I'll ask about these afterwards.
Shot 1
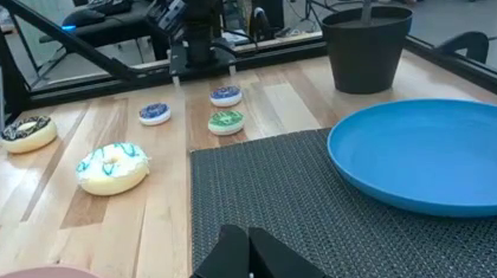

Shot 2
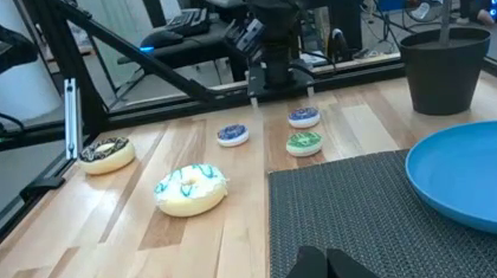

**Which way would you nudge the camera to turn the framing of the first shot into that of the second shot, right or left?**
left

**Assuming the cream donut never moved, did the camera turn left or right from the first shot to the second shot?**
left

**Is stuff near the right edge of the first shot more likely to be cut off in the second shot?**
yes

